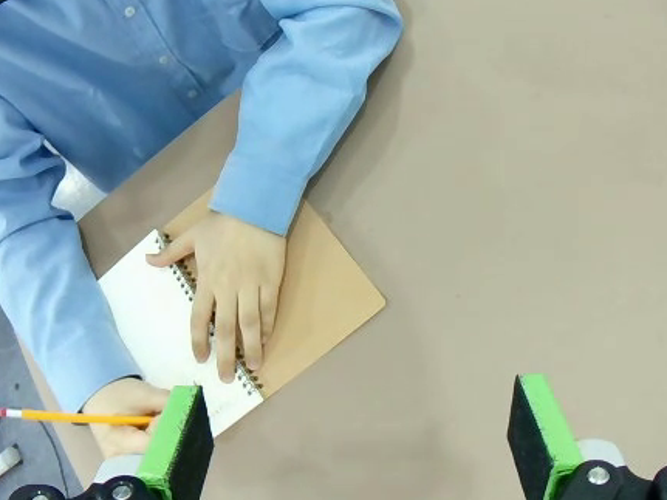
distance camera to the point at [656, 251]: 43.1cm.
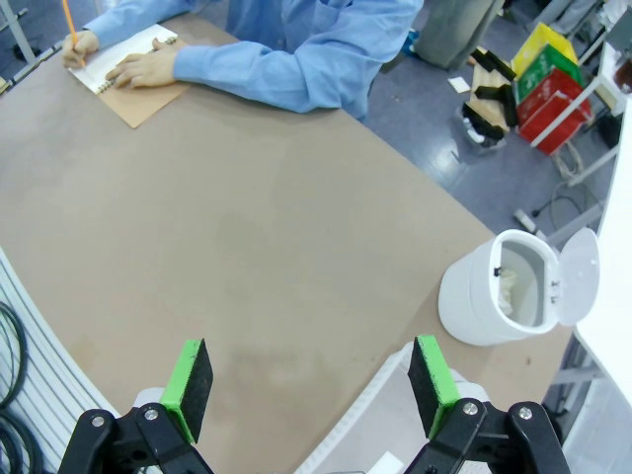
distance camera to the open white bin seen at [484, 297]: 39.6cm.
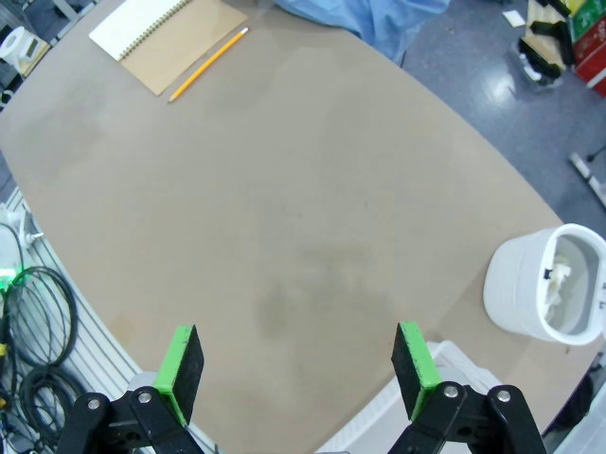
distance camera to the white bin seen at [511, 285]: 34.6cm.
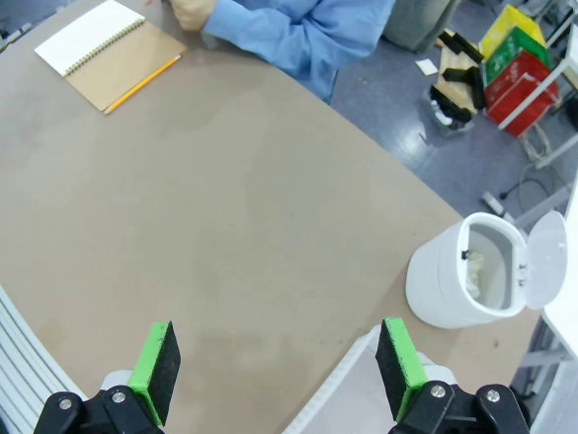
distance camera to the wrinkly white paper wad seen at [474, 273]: 44.3cm.
